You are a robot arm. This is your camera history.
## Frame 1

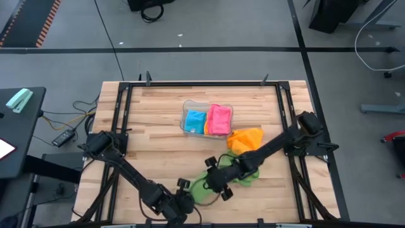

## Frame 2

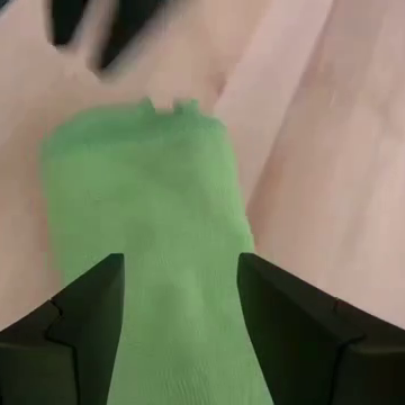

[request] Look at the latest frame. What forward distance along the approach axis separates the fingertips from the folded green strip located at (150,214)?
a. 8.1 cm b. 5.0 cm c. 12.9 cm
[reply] a
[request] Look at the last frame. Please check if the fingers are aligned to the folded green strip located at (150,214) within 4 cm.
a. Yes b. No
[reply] a
